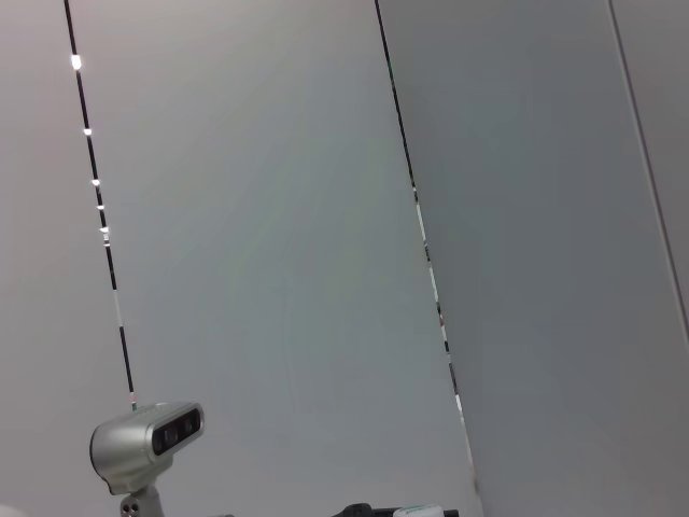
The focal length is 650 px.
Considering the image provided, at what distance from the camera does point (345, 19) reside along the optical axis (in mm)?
889

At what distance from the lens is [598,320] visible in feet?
1.972

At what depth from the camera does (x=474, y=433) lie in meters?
0.852

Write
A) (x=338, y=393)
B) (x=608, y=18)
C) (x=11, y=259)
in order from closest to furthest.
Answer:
(x=608, y=18), (x=11, y=259), (x=338, y=393)

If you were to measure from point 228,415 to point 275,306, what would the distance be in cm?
13.9

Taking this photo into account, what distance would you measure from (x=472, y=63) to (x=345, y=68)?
214mm

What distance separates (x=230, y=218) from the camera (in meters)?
0.799

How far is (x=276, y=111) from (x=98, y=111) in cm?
21.1

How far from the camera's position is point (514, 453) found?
773 mm

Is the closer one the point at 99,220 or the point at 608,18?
the point at 608,18

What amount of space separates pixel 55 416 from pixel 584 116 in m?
0.614

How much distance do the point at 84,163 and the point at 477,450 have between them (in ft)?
1.966

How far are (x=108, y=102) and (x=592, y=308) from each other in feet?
1.906

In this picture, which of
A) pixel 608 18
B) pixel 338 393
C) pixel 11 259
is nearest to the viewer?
pixel 608 18

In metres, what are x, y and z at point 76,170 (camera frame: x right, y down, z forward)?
(-0.312, -0.102, 0.748)

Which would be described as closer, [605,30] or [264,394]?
[605,30]

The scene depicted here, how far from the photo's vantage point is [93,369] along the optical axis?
72.5cm

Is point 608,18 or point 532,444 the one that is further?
point 532,444

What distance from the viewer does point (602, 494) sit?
63.6 cm

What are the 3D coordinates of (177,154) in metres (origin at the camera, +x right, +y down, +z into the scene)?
(-0.210, -0.127, 0.788)

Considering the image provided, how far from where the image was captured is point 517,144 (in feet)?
2.202

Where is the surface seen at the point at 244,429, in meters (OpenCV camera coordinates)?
(-0.126, 0.200, 0.774)

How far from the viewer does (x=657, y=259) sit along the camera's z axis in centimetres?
52.6
